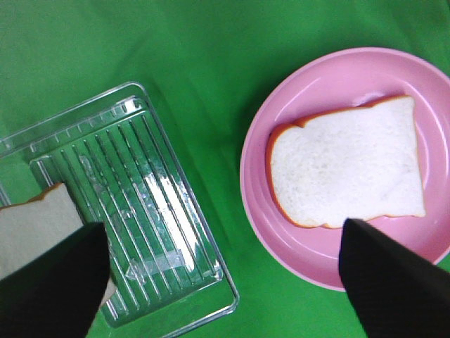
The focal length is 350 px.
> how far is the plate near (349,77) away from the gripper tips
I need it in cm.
Around 24 cm, I'd say.
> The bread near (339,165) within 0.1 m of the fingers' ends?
no
